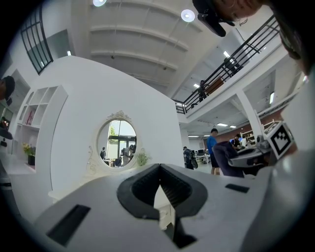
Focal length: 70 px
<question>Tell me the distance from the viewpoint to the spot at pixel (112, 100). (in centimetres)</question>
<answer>roughly 94.5 centimetres</answer>
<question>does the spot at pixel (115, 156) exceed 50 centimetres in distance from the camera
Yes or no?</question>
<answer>yes</answer>
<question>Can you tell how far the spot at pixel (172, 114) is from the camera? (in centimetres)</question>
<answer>roughly 126.5 centimetres</answer>
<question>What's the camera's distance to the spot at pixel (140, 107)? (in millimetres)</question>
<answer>roughly 1073 millimetres</answer>
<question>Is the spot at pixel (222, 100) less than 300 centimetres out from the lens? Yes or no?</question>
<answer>yes</answer>
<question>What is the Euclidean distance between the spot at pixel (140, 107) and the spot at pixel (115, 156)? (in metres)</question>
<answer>roughly 0.745 metres</answer>
